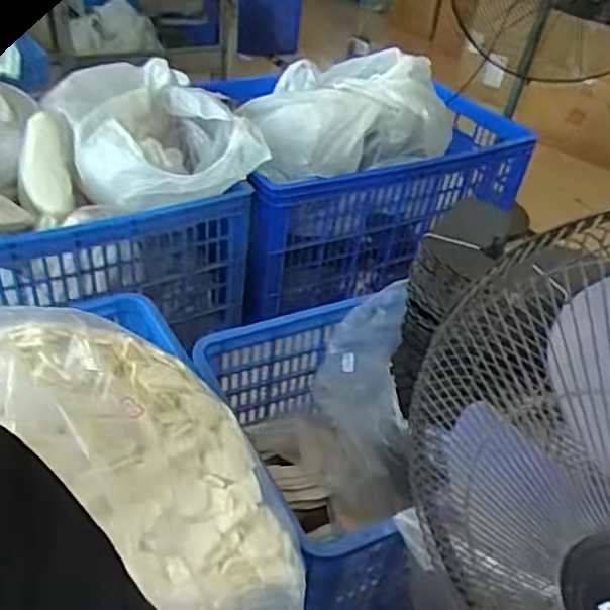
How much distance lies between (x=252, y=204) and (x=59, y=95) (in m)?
0.45

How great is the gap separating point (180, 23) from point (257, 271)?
93.9cm

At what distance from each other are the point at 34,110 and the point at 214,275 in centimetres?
52.5

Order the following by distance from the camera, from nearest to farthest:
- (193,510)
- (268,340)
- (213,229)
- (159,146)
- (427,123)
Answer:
(193,510), (268,340), (159,146), (213,229), (427,123)

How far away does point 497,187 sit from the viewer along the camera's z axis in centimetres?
217.1

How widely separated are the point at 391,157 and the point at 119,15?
110.2cm

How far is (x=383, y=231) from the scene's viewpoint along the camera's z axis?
5.927ft

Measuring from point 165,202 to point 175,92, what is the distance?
0.954 feet

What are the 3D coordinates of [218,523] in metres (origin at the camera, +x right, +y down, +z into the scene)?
(-0.098, 0.248, 0.705)

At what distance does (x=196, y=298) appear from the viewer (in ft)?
5.04

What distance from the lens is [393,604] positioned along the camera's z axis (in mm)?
947

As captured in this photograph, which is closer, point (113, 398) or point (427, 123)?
point (113, 398)

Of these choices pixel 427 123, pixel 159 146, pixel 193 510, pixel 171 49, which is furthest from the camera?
pixel 171 49

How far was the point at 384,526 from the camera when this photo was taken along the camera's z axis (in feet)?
2.46

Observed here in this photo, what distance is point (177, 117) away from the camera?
1.46 metres

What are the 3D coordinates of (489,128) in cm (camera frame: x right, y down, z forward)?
(64.5, -61.7, 217.7)

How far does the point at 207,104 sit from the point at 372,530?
101.2 cm

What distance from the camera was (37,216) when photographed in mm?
1209

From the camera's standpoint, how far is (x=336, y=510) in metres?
1.07

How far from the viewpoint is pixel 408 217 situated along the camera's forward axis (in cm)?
184.6

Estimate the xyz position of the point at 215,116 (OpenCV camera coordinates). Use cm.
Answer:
(-19.8, -41.8, 137.9)

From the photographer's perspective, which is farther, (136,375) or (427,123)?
(427,123)

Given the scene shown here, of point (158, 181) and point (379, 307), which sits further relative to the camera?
point (158, 181)
